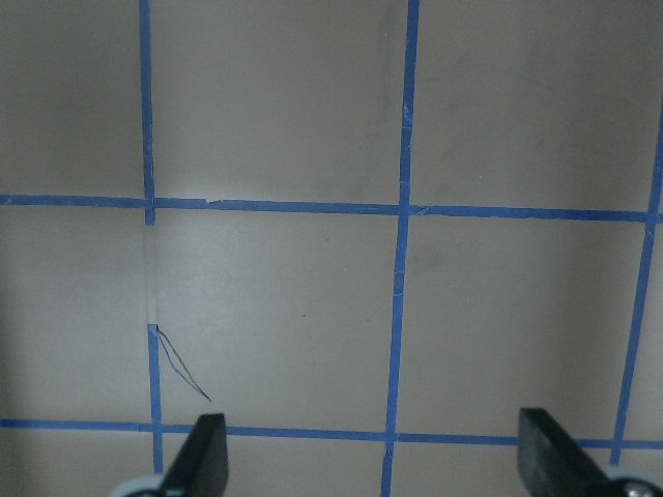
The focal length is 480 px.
From the surface at 157,371, how far is the surface at 217,27 in inches?

Around 13.5 inches.

distance camera the surface at 274,259
Use inches.

Around 18.7 inches.

Determine whether the surface at 228,148 is located at a distance greater than 30 inches from the camera.

No.

Tell me the distance from the viewpoint to the surface at 270,346. Use inches.

Around 19.4 inches.

The surface at 458,285: less than 40 inches from camera?

Yes.

Can you tell how far the surface at 94,121 is from the camera in inches?

Around 17.9 inches.

